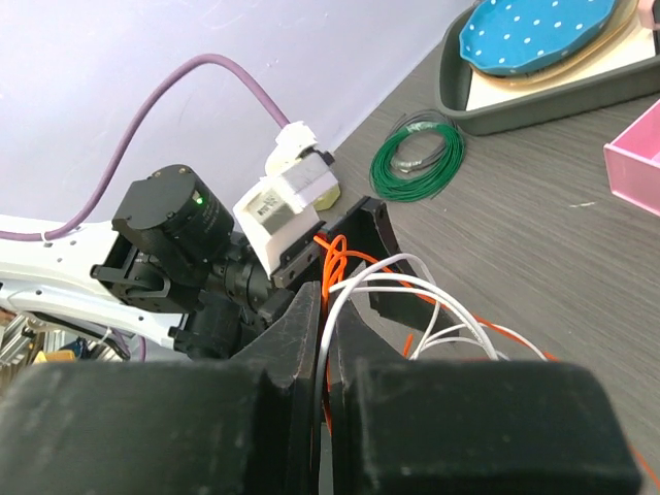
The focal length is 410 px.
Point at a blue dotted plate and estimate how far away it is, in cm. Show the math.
Location: (509, 36)
Edges: (460, 37), (593, 37)
Size in pixels = 593 - 460 = 133 px
True size ≈ 17.8 cm
Depth = focal length · true size / size in pixels = 410 · 17.8 / 133 = 54.9 cm
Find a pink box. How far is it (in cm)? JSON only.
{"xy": [633, 154], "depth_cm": 35.5}
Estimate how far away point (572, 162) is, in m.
0.47
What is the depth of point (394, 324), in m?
0.49
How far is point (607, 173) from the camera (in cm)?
43.7
